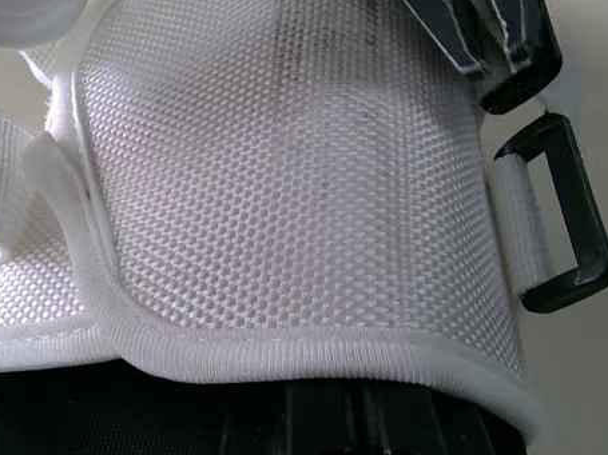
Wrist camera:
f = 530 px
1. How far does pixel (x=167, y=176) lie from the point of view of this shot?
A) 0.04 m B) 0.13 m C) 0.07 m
C
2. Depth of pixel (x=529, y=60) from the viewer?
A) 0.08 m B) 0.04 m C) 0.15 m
A
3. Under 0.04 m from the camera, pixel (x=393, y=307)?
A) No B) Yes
A
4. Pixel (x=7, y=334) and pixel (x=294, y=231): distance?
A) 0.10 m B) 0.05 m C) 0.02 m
B
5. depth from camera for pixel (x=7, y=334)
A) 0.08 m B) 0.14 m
A
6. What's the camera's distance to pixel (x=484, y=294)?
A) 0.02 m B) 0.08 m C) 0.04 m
B
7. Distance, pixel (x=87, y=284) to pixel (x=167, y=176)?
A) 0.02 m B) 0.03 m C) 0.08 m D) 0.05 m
A
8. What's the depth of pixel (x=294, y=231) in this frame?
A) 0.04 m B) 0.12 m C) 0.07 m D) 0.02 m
C
